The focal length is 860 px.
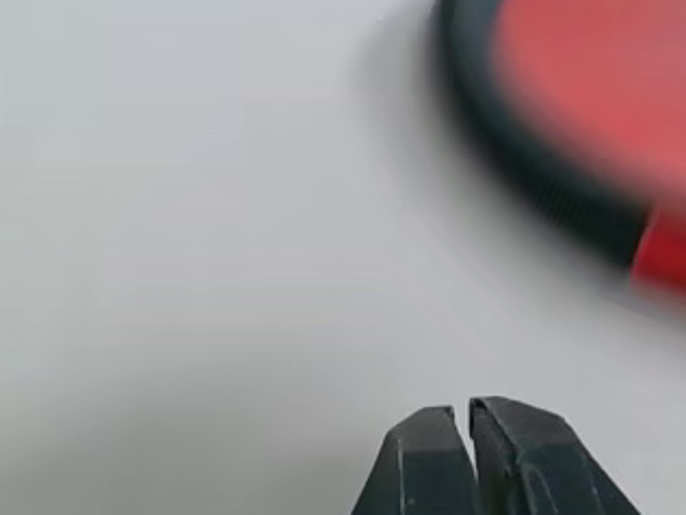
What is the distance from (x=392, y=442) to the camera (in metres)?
0.08

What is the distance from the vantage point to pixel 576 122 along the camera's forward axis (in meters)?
0.17

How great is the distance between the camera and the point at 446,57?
0.20m

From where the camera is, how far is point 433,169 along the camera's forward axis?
0.642 feet

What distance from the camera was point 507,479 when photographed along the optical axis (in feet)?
0.24

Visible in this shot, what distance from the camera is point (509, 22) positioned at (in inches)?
7.84

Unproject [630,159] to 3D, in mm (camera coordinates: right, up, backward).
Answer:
(57, 19, -167)

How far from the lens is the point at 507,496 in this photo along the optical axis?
2.84 inches

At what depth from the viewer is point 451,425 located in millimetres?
88

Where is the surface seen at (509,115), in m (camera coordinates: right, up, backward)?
(0.035, 0.029, -0.179)

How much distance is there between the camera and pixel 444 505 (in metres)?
0.07
